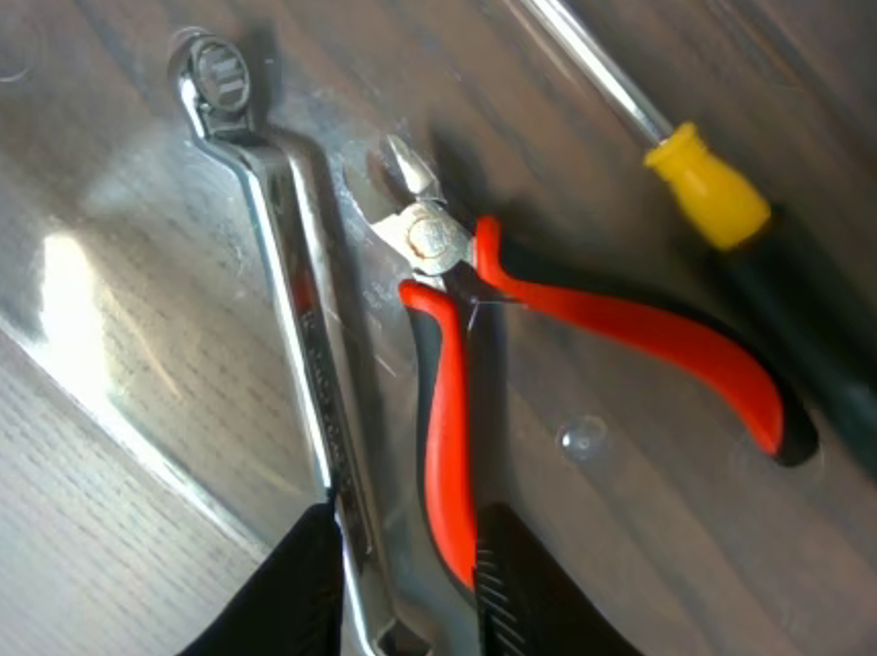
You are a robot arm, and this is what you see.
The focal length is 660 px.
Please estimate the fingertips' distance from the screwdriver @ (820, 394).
9.3 cm

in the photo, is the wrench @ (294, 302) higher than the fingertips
Yes

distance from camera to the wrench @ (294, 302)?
14.7 cm

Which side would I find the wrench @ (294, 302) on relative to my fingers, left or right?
Left

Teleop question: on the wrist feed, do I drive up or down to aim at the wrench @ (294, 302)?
Up

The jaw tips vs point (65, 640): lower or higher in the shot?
Higher

